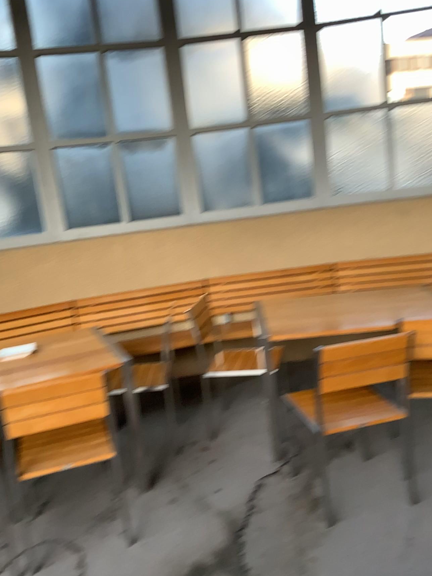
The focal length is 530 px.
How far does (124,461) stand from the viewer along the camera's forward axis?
10.6ft

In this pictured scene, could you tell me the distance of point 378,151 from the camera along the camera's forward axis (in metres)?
4.49

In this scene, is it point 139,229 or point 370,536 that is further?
point 139,229

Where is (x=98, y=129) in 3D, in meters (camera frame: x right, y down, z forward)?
(-0.95, -1.29, 4.30)

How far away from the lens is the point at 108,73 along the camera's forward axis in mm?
4231

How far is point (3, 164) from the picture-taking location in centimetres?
409

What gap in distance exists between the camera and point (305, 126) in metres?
4.46

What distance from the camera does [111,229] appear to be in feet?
14.4

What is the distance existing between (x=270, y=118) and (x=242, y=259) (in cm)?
120

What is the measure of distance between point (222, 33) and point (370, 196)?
1.82m

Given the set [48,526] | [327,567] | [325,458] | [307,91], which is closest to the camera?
[327,567]

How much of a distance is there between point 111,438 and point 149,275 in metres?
1.39

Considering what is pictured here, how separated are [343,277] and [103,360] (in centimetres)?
242

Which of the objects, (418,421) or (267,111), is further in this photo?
(267,111)

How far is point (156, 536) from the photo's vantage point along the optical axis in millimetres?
2514

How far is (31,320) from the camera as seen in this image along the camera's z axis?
13.5 feet

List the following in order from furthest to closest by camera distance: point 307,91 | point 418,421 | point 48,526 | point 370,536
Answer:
point 307,91 → point 418,421 → point 48,526 → point 370,536

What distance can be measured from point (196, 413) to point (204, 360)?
52 cm

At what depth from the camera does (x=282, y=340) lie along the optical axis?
2.94 meters

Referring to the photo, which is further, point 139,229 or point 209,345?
point 139,229

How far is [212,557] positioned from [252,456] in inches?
34.0

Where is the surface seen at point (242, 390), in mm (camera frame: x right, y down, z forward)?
(206, 804, 4212)

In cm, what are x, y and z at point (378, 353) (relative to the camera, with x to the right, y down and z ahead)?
(71, 29, 237)
